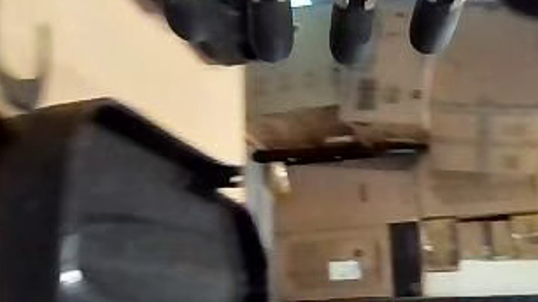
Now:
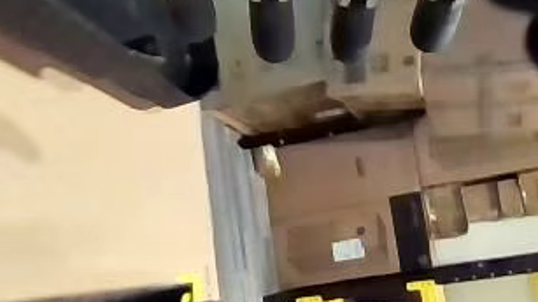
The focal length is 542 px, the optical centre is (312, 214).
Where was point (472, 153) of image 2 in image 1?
[469, 190]
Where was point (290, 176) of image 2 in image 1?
[296, 193]
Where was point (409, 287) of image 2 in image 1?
out of view
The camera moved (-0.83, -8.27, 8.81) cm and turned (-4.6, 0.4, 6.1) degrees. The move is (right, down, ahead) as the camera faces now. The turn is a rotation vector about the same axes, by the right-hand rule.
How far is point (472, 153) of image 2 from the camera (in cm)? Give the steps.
In image 1: (469, 190)
Lens distortion: small
With the camera's turn undone = (469, 190) rotated by (4.6, -0.4, -6.1) degrees = (460, 130)
Shift in y = 130 - 153 = -23 px
Pixels from centre = 130 - 214 = -84 px
Depth = (focal length * move down - pixels from centre * move ahead) / shift = (542 * (-8.27) - (-84) * 8.81) / (-23) = (-4482.34 - (-740.04)) / (-23) = -3742.3 / (-23) = 162.7 cm
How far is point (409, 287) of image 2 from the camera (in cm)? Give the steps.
In image 1: out of view, so can't triangulate
Depth by eye ≈ 155.6 cm
